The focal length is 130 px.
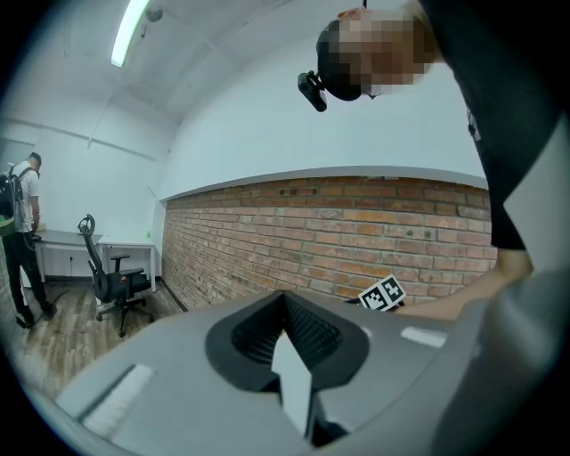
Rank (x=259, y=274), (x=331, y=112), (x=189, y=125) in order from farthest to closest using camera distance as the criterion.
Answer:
(x=189, y=125) → (x=259, y=274) → (x=331, y=112)

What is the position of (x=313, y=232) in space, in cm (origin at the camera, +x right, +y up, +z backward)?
(14.2, -2.8, -63.6)

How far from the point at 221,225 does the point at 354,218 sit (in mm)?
896

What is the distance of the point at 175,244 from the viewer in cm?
144.3

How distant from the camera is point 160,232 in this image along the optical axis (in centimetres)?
174.7

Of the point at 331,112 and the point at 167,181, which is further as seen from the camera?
the point at 167,181

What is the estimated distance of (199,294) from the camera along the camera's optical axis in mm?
1079

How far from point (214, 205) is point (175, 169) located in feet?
3.50

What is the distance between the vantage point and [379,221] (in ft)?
1.63

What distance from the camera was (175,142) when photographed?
66.97 inches

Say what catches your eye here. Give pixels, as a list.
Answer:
- tea bag [289, 378]

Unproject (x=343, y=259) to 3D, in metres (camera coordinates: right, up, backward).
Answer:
(0.264, -0.144, -0.556)

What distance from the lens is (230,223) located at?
925mm

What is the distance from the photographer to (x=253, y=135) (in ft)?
2.32

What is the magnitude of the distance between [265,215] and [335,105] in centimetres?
67.8

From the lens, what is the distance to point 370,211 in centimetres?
52.0

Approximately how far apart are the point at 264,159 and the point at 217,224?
0.64 m

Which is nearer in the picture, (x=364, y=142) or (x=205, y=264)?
(x=364, y=142)
